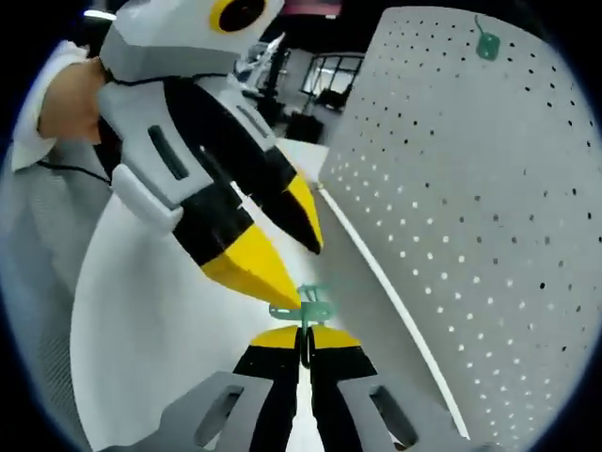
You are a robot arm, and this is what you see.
| the table at (x=150, y=320) → the surface at (x=383, y=314) length | 23.2 cm |
| true distance the surface at (x=195, y=278) to the surface at (x=451, y=153) | 27.2 cm |
| the table at (x=150, y=320) distance from lens | 11.7 cm |
| the surface at (x=228, y=344) z-depth | 13.2 cm |
